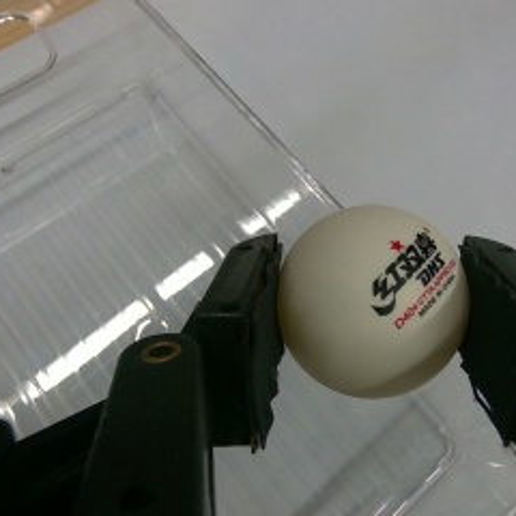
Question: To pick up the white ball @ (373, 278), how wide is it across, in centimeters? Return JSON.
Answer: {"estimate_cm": 3.6}

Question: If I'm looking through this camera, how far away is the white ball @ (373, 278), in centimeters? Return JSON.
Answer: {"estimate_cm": 8.1}

